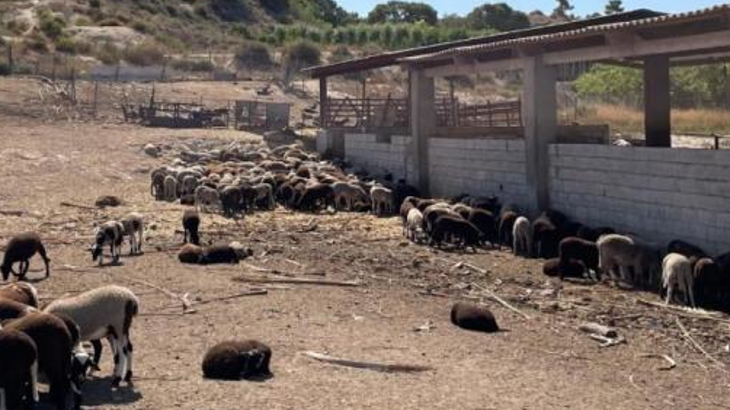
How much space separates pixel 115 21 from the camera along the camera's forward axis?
69.1 m

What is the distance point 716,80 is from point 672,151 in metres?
35.7

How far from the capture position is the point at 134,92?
47140 millimetres

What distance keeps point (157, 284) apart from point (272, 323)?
3098 millimetres

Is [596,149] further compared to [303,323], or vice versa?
[596,149]

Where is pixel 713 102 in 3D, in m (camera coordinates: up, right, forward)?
(5.36, 17.83, 50.08)

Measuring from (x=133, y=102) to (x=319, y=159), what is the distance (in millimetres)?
16635

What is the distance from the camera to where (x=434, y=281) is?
15928mm

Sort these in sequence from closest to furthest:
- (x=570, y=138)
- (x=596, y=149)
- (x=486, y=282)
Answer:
(x=486, y=282) → (x=596, y=149) → (x=570, y=138)

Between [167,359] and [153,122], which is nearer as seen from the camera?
[167,359]

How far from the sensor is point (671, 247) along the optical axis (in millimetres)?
16004

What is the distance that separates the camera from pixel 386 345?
1115 cm

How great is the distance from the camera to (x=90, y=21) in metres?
67.3

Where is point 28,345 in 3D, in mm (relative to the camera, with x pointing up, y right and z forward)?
(-1105, -2652, 7360)

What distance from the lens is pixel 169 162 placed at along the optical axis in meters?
32.2

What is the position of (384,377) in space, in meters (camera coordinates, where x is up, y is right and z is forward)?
(-1.72, 0.18, 9.76)

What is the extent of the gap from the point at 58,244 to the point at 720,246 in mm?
11860

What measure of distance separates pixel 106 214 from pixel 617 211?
37.5 ft

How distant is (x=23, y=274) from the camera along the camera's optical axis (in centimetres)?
1409

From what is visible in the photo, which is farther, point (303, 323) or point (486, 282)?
point (486, 282)

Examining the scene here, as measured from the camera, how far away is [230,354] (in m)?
9.40

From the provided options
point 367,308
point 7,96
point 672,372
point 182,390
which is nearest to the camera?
point 182,390

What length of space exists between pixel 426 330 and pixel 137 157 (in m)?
22.1
